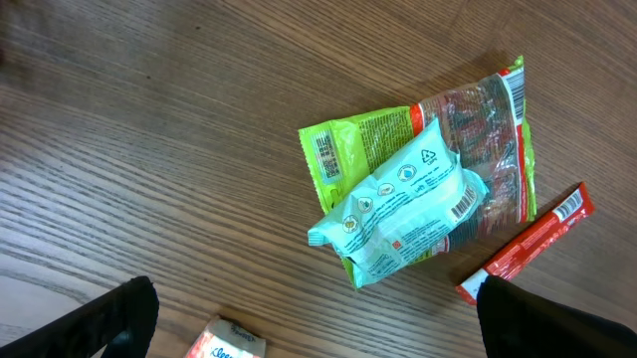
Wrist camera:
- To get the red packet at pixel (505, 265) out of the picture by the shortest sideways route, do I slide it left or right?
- right
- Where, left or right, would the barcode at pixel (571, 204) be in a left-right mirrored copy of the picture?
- left
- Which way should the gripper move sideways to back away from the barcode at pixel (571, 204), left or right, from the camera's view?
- left
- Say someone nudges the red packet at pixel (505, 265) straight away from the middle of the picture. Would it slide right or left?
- right
